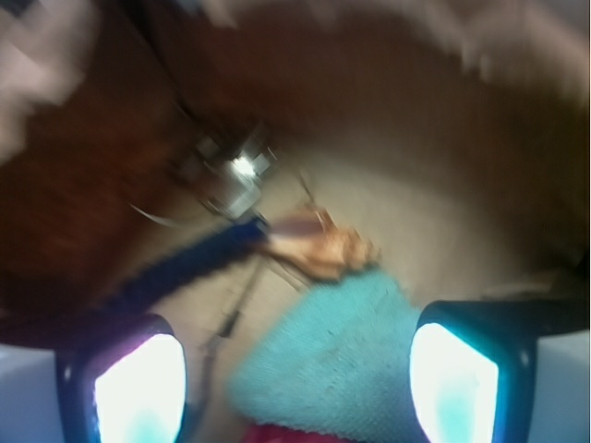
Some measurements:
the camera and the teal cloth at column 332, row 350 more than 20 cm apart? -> no
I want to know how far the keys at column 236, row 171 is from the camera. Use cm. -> ~18.4 cm
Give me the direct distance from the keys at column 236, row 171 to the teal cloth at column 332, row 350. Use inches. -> ~4.5 in
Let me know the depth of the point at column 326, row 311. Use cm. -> ~14.1 cm
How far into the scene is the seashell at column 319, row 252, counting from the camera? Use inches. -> ~5.7 in
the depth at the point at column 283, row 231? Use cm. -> ~15.5 cm
